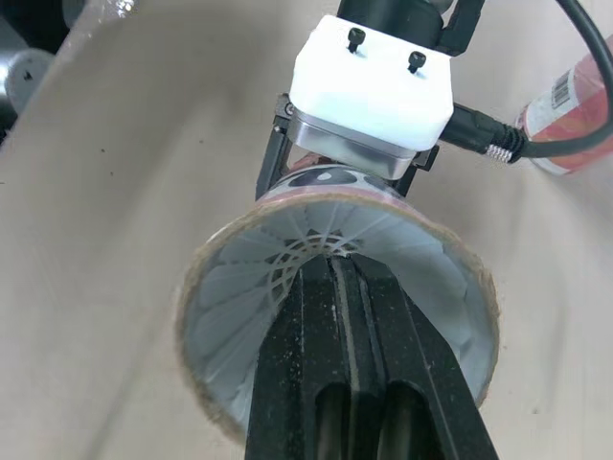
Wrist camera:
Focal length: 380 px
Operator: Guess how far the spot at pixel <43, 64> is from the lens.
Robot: roughly 22.6 cm
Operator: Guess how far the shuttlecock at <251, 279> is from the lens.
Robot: roughly 9.7 cm
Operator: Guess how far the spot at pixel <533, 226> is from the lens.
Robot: roughly 26.2 cm
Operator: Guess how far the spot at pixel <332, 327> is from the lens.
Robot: roughly 6.4 cm
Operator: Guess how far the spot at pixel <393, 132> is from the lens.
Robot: roughly 10.9 cm
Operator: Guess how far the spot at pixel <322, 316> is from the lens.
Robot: roughly 6.6 cm
